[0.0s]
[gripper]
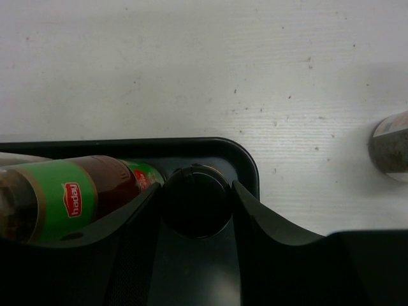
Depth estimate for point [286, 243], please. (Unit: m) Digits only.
0.061
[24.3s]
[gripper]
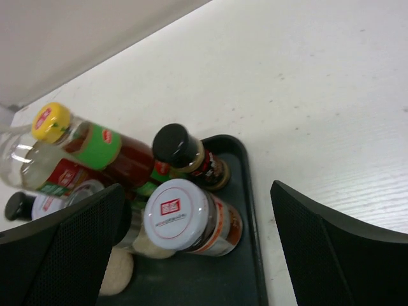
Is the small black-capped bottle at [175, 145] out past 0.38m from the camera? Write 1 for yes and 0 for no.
0
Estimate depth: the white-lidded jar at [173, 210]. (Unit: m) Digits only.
0.216
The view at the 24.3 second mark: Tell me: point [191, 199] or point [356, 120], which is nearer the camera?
point [191, 199]
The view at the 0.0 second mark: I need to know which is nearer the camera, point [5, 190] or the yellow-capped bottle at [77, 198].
point [5, 190]
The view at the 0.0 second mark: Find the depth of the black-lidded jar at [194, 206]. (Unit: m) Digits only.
0.136
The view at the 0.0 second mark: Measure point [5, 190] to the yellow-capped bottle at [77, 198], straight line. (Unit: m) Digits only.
0.029
